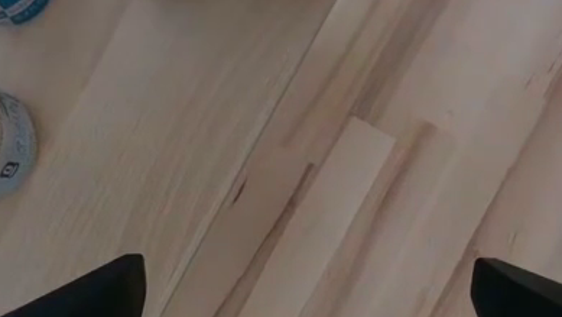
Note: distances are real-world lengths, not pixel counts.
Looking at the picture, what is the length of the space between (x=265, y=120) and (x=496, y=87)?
0.804 ft

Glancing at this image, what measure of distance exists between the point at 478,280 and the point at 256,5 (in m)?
0.182

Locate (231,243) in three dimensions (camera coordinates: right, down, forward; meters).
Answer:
(-0.040, 0.069, 0.375)

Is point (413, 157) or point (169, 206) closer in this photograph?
point (169, 206)

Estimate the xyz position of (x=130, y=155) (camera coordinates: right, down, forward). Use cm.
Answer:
(-7.5, -0.1, 23.4)

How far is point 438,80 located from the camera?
392 millimetres

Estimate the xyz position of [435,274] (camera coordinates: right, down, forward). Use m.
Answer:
(0.127, 0.095, 0.377)

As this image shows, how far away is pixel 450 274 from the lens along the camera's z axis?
0.377 m

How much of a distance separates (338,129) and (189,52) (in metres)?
0.176

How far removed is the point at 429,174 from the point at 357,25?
0.136 m

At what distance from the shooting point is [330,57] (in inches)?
15.44

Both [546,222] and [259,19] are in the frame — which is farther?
[546,222]

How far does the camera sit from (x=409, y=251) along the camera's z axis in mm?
378

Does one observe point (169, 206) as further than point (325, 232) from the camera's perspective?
No

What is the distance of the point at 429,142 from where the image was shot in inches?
15.24

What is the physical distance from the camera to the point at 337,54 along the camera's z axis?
393mm

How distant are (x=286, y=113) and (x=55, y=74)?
0.191 m

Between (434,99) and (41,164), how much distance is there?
0.296 meters

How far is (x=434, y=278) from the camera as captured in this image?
0.376m

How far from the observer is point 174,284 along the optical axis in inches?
9.01

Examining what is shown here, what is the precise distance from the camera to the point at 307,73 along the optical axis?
39.1cm
